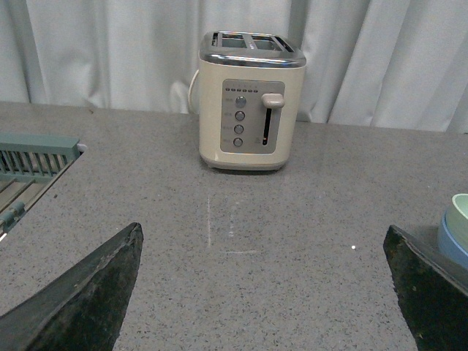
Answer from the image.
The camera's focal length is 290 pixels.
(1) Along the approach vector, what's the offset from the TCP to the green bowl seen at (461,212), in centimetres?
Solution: about 17.1 cm
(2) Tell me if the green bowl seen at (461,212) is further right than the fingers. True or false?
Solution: true
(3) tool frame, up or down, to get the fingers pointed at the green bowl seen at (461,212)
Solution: down
